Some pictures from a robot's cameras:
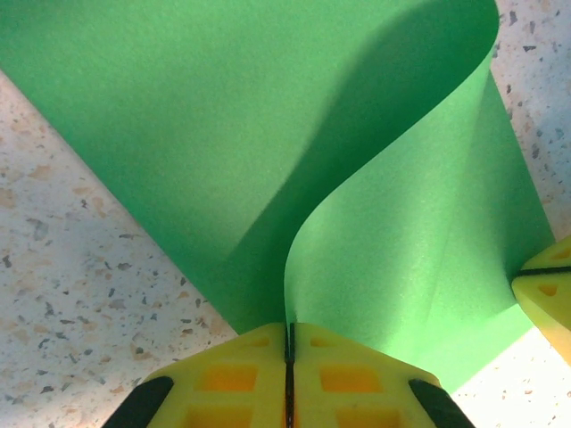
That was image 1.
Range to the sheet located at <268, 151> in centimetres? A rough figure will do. 8 cm
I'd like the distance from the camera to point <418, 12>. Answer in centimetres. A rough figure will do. 9 cm
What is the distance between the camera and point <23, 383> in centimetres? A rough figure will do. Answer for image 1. 8 cm
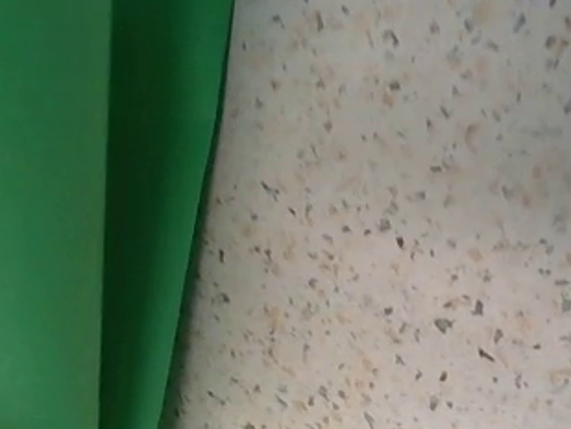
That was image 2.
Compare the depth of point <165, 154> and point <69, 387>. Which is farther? Point <165, 154>
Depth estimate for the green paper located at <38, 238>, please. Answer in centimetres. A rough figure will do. 15 cm
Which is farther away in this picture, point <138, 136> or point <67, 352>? Point <138, 136>
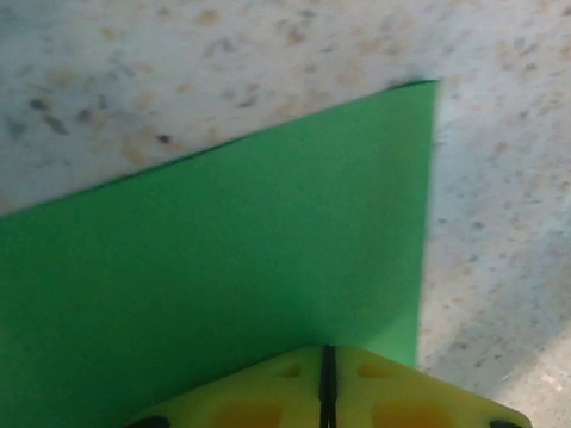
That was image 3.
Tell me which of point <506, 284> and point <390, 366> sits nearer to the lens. Point <390, 366>
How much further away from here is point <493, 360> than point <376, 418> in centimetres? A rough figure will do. 8 cm
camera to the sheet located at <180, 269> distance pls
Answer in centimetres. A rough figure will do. 6 cm
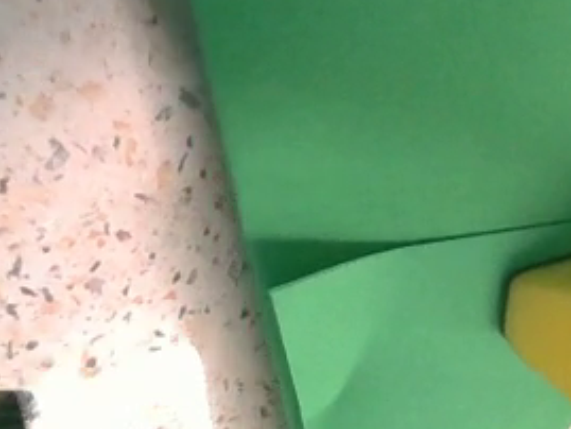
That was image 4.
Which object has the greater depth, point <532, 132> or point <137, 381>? Point <137, 381>
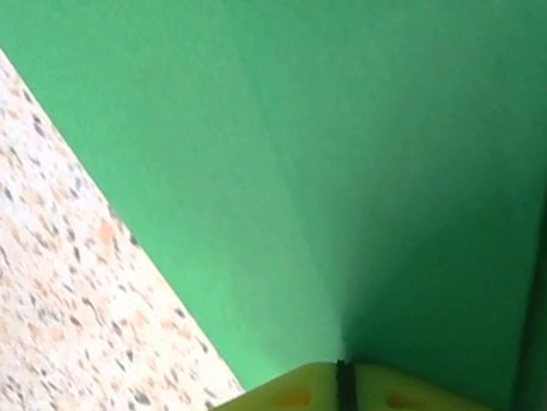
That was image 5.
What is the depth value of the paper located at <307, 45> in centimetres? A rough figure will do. 8 cm
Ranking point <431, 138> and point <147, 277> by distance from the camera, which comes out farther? Point <147, 277>
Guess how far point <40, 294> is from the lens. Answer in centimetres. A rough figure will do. 15 cm
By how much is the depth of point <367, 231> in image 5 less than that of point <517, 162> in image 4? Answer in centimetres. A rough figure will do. 6 cm
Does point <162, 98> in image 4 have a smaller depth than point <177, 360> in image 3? No
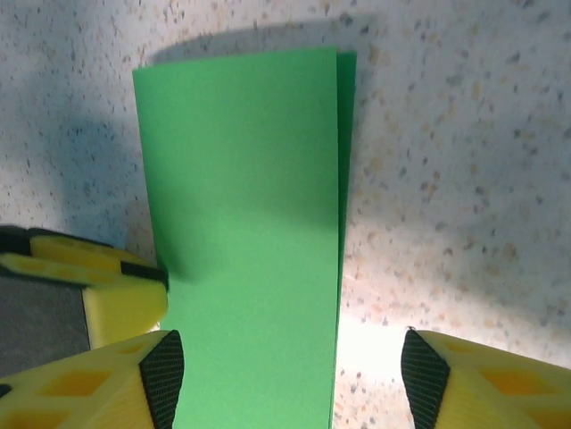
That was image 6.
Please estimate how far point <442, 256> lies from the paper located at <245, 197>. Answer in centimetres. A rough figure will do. 8 cm
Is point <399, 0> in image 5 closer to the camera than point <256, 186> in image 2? Yes
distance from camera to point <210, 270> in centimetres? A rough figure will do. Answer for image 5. 11 cm
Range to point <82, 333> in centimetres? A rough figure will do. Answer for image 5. 14 cm
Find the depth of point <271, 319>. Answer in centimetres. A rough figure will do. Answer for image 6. 15 cm
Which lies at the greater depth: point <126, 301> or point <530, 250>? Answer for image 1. Point <530, 250>
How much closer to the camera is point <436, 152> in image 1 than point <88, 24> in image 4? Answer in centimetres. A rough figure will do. 5 cm
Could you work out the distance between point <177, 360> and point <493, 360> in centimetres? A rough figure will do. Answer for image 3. 12 cm
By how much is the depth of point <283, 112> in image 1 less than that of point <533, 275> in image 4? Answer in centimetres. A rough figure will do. 6 cm
